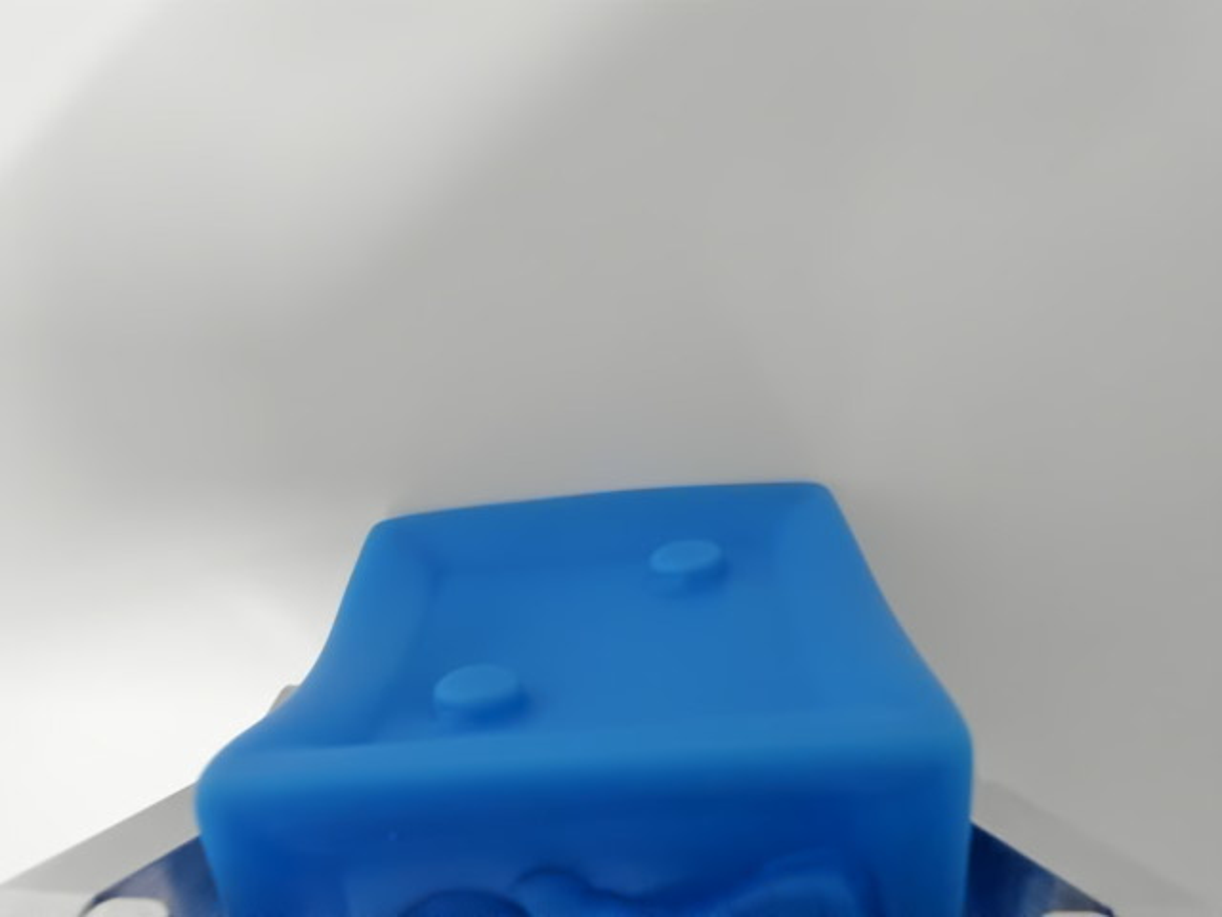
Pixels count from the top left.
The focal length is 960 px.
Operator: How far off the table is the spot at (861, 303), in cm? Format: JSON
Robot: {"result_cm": 0.0}
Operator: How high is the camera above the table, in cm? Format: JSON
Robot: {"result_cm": 10.7}
